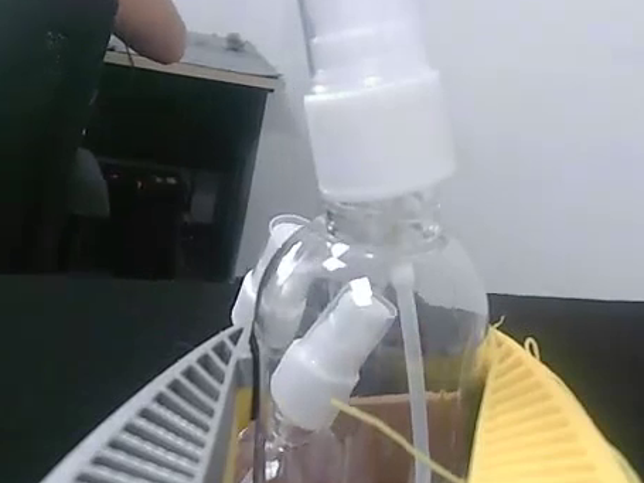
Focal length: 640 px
### Depth of the point at <493, 279> from the viewer in centimetres? Format: JSON
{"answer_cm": 116.8}

### Depth of the point at <13, 184> from the viewer in centimetres? Format: JSON
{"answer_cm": 64.2}

### Depth of the point at <314, 272> from the viewer in centimetres? Format: JSON
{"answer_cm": 10.7}

